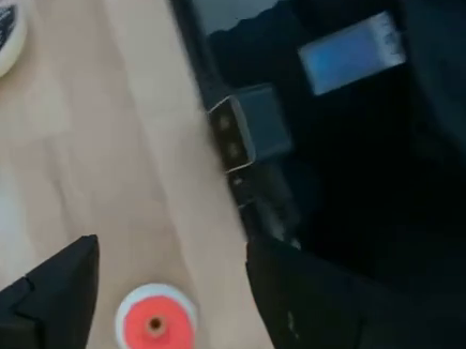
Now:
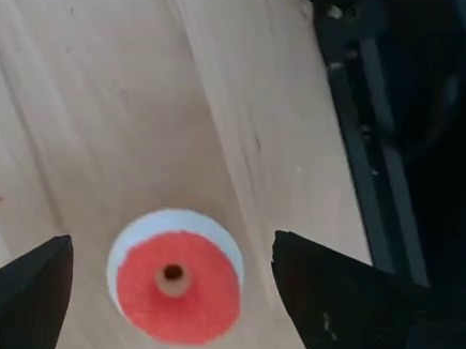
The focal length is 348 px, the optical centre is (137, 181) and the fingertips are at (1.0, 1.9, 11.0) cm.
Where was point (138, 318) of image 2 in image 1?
out of view
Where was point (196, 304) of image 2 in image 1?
[169, 341]
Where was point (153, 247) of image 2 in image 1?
[144, 306]
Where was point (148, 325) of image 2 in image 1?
out of view
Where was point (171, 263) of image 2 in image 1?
[154, 316]
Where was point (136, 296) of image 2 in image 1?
[135, 337]
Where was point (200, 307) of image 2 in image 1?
[171, 343]
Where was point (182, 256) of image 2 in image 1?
[160, 311]
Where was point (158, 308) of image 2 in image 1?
[147, 345]
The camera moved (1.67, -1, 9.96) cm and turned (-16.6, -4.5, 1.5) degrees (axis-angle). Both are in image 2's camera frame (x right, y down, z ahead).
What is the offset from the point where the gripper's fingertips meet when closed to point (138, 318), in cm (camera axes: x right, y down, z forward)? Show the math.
In image 1: out of view, so can't triangulate
Depth ≈ 12.0 cm
Right of the camera = (x - centre x) * depth / focal length = (138 - 137) * 12.0 / 348 = 0.0 cm
Down from the camera = (y - centre y) * depth / focal length = (318 - 181) * 12.0 / 348 = 4.7 cm
From the fingertips = (right, down, depth) - fingertips = (0.0, 4.7, 12.0) - (1.0, 1.9, 11.0) = (-1.0, 2.8, 1.0) cm
Between the fingers? no
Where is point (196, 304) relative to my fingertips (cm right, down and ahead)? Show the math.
In image 1: (169, 341)
Lens distortion: small
Without the rotation = (169, 341) rotated by (16.6, 4.5, -1.5) degrees = (196, 230)
Parallax in y = 230 - 304 = -74 px
Pixels from centre = 230 - 181 = 49 px
Depth = (focal length * move down - pixels from centre * move ahead) / parallax = (348 * (-1) - 49 * 9.96) / (-74) = (-348 - 488.04) / (-74) = -836.04 / (-74) = 11.3 cm
Right of the camera = (x - centre x) * depth / focal length = (196 - 137) * 11.3 / 348 = 1.9 cm
Down from the camera = (y - centre y) * depth / focal length = (304 - 181) * 11.3 / 348 = 4.0 cm
From the fingertips = (right, down, depth) - fingertips = (1.9, 4.0, 11.3) - (1.0, 1.9, 11.0) = (0.9, 2.1, 0.3) cm
Between the fingers? no
